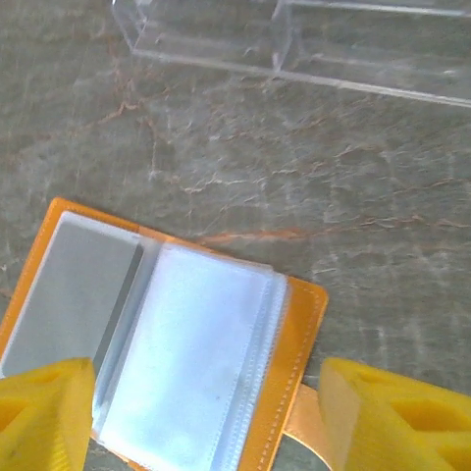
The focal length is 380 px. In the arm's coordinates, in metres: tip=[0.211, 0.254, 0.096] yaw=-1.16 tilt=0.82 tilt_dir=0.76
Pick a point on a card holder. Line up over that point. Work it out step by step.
Card holder: at (302, 335)
Going straight down, the gripper lands at: (270, 366)
Error right in the picture ~ 0.015 m
Error up in the picture ~ 0.013 m
Picture right, in the arm's axes = (cos(yaw), sin(yaw)) = (cos(-1.16), sin(-1.16)) = (0.399, -0.917)
Picture up, in the arm's axes = (-sin(yaw), cos(yaw)) = (0.917, 0.399)
Move = error right * picture right + error up * picture up = 0.015 * (0.399, -0.917) + 0.013 * (0.917, 0.399) = (0.018, -0.009) m
Goal = tip + move = (0.211, 0.254) + (0.018, -0.009) = (0.229, 0.245) m
Length of the move = sqrt(0.018**2 + (-0.009)**2) = 0.02012 m
Already lined up (within 0.02 m)? 0.02012 >= 0.02, so no
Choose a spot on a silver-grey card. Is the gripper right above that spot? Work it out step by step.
Silver-grey card: at (70, 295)
Going straight down, the gripper lands at: (270, 366)
Error right in the picture ~ -0.104 m
Error up in the picture ~ 0.034 m
Picture right, in the arm's axes = (cos(yaw), sin(yaw)) = (cos(-1.16), sin(-1.16)) = (0.399, -0.917)
Picture up, in the arm's axes = (-sin(yaw), cos(yaw)) = (0.917, 0.399)
Move = error right * picture right + error up * picture up = -0.104 * (0.399, -0.917) + 0.034 * (0.917, 0.399) = (-0.010, 0.109) m
Goal = tip + move = (0.211, 0.254) + (-0.010, 0.109) = (0.201, 0.363) m
Length of the move = sqrt((-0.010)**2 + 0.109**2) = 0.109 m
Lined up (within 0.02 m)? 0.109 >= 0.02, so no
